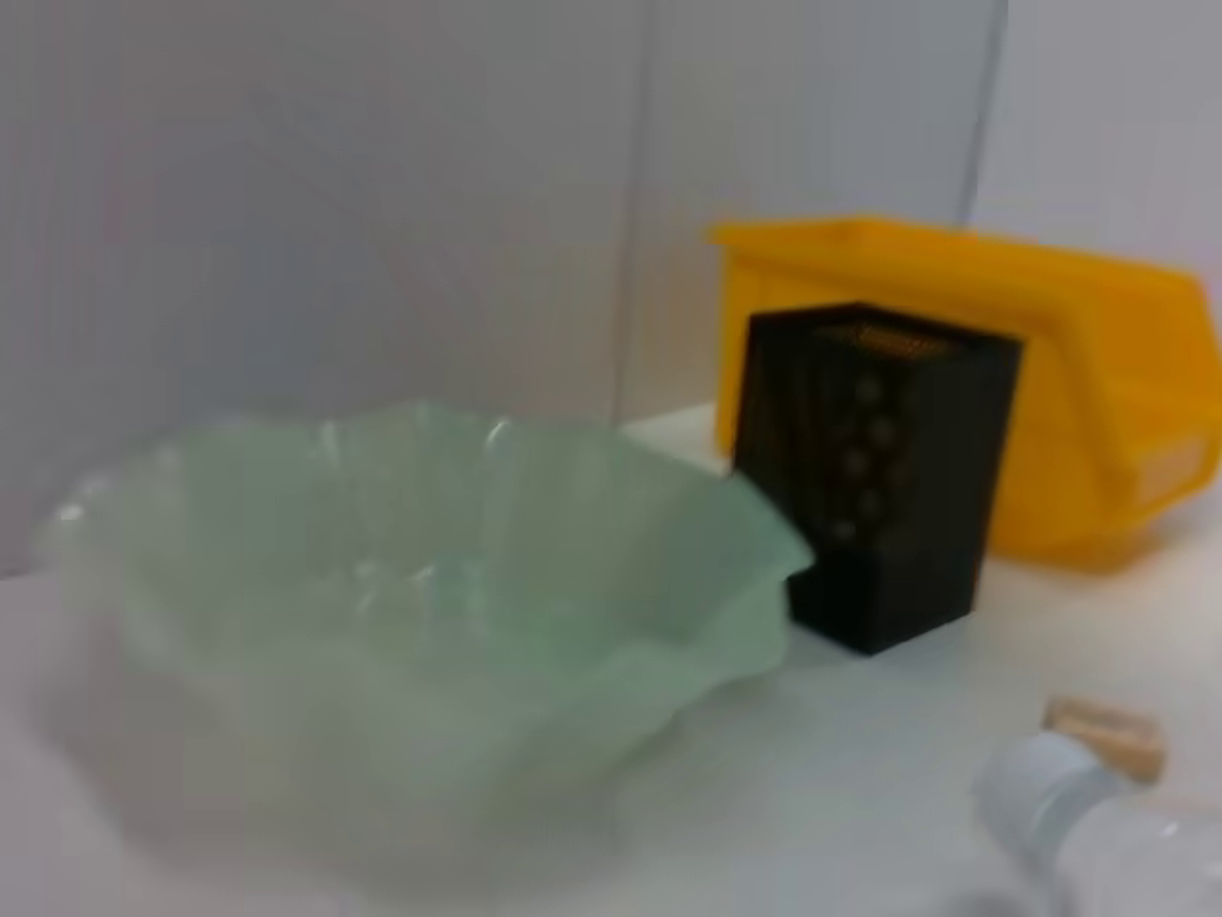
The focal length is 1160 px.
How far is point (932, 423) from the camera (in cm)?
39.5
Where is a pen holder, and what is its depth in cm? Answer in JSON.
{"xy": [879, 469], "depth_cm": 38.8}
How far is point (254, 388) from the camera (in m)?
0.47
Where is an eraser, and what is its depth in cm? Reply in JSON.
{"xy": [1106, 734], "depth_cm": 34.7}
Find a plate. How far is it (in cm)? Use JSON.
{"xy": [403, 575], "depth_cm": 42.4}
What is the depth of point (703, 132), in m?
0.64
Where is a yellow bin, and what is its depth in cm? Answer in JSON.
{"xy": [1117, 430], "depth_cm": 46.2}
